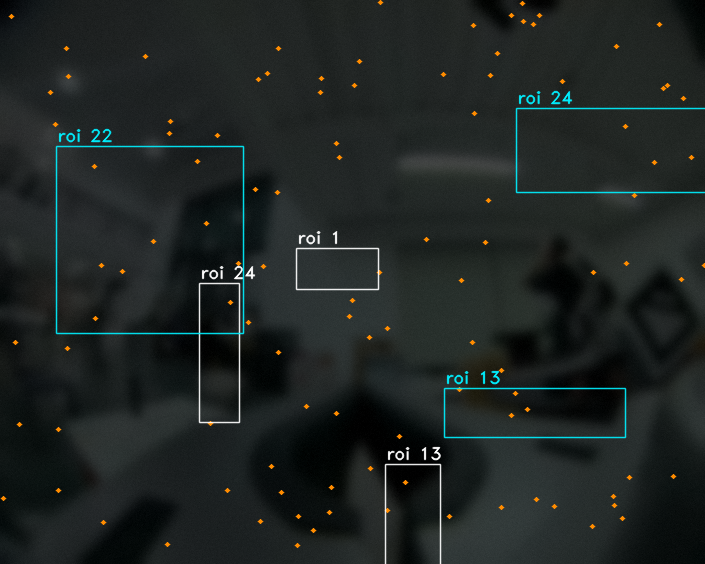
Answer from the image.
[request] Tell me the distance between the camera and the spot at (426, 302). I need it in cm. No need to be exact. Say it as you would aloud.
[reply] two hundred seventy-nine centimetres
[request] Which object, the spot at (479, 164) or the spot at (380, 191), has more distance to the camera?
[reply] the spot at (380, 191)
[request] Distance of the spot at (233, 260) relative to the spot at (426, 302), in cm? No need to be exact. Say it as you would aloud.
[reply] three hundred seventy-two centimetres
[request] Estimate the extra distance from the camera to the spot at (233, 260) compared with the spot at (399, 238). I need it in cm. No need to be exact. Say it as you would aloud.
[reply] seventy-eight centimetres
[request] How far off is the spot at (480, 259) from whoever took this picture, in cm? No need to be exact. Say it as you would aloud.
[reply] two hundred eighty centimetres
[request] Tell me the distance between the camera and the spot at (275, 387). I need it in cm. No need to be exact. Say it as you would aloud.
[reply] two hundred fourteen centimetres
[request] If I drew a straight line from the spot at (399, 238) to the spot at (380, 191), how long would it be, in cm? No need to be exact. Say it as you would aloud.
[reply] eighty-seven centimetres
